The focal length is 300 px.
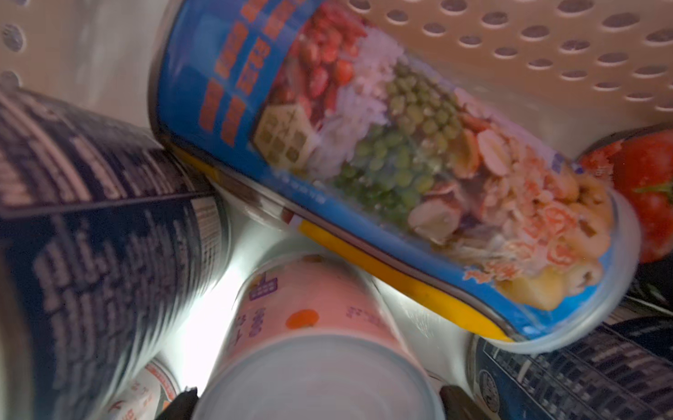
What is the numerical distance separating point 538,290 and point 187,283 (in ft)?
0.34

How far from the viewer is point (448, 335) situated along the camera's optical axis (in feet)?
0.52

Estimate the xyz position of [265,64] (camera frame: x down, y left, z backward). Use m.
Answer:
(-0.033, 0.018, -0.076)

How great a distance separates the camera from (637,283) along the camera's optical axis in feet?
0.41

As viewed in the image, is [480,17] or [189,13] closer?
[189,13]

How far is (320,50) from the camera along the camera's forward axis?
79 mm

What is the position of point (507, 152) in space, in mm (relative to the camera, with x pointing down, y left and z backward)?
(-15, -47, -89)

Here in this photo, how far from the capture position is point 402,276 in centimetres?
9.8

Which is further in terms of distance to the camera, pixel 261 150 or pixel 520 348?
pixel 520 348

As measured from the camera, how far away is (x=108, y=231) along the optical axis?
57mm

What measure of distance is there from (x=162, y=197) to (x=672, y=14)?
0.14 m

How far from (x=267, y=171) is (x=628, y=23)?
0.372 ft

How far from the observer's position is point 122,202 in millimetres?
64

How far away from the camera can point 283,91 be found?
7.7 cm

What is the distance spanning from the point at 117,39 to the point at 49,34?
23mm

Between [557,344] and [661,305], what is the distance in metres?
0.05

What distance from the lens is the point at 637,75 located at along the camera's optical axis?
0.399ft

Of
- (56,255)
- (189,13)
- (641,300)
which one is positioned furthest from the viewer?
(641,300)

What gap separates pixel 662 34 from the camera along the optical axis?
100 mm

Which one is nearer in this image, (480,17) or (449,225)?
(449,225)

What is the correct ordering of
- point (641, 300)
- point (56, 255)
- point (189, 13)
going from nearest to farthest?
1. point (56, 255)
2. point (189, 13)
3. point (641, 300)

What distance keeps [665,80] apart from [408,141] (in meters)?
0.11

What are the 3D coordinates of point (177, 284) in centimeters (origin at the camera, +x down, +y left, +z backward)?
(1.9, 4.4, -8.0)
